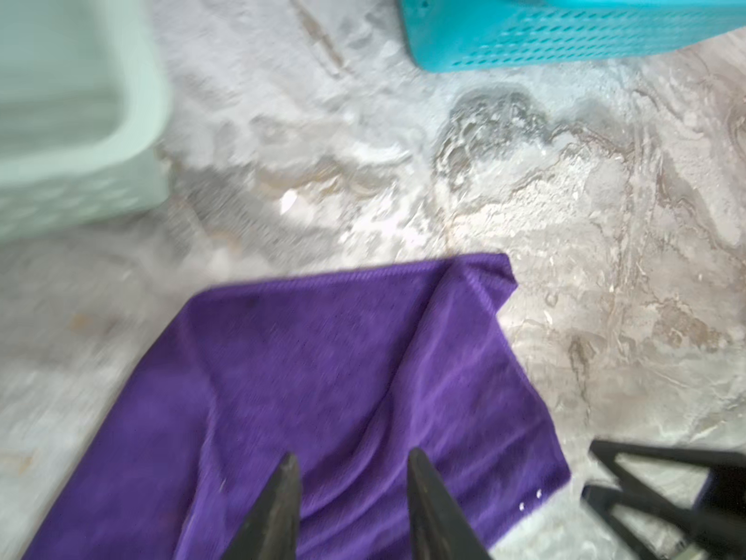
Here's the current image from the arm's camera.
Which way the teal basket seen at 462,33 moves to reach the plain purple terry towel seen at 344,368, left or right in the image: left.
Vertical direction in the photo, the teal basket seen at 462,33 to the plain purple terry towel seen at 344,368: down.
